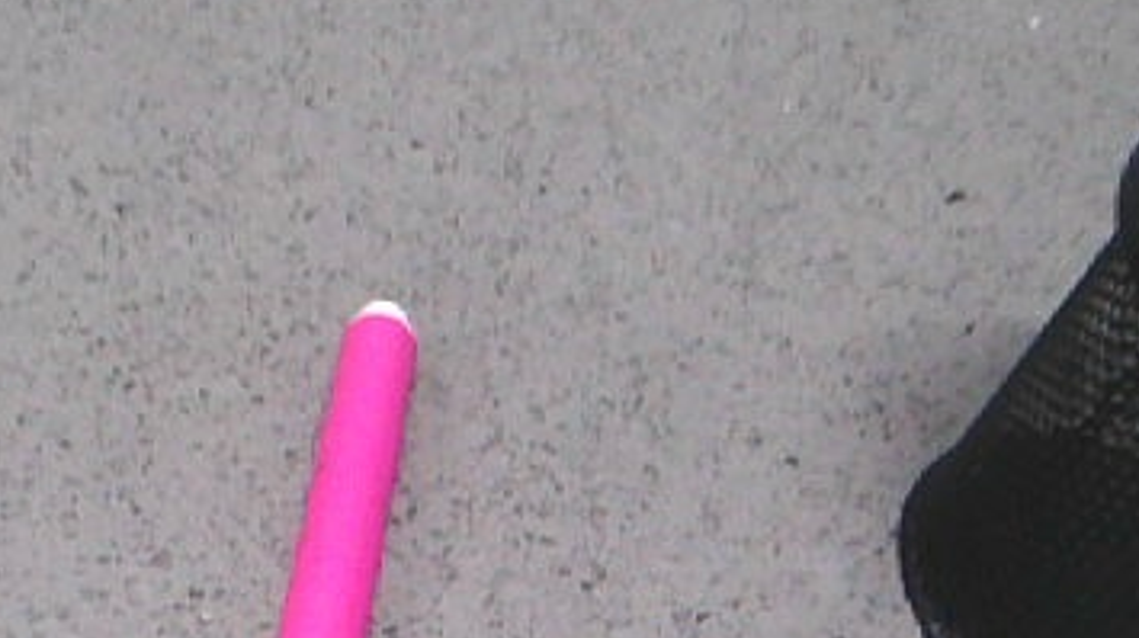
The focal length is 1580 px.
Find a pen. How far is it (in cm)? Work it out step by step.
Location: (322, 629)
Endpoints: (282, 610), (367, 628)
Apparent size = sqrt((367 - 282)**2 + (628 - 610)**2) = 87 px
True size ~ 1.5 cm
Distance from the camera = focal length * true size / apparent size = 1580 * 1.5 / 87 = 27.2 cm
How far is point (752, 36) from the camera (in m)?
0.415
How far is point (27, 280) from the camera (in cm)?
33.0
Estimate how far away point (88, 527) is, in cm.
29.8
